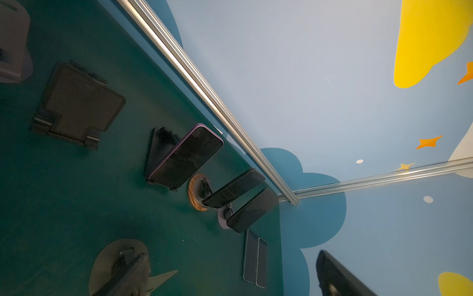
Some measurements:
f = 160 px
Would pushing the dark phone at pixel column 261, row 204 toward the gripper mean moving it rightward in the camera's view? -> no
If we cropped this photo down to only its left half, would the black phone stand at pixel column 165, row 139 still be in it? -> yes
